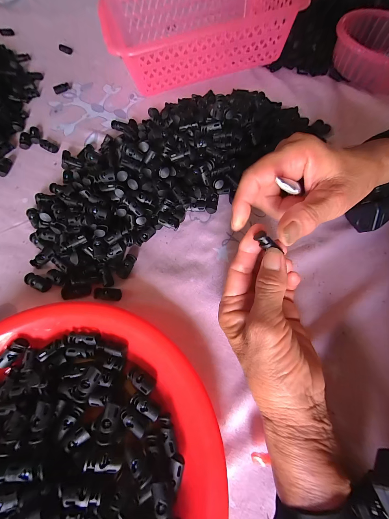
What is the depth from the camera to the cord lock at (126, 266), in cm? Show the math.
Edge pixels: (131, 254), (119, 277)
Real size across the line of sight ≈ 3.0 cm
Apparent size = √((131 - 119)² + (277 - 254)²) = 26 px
Focal length ≈ 220 px
Distance from the camera = focal length × real size / apparent size = 220 × 3.0 / 26 = 25.4 cm
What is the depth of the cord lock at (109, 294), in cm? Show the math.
Edge pixels: (93, 293), (122, 295)
Real size across the line of sight ≈ 3.1 cm
Apparent size = √((122 - 93)² + (295 - 293)²) = 29 px
Distance from the camera = focal length × real size / apparent size = 220 × 3.1 / 29 = 23.5 cm
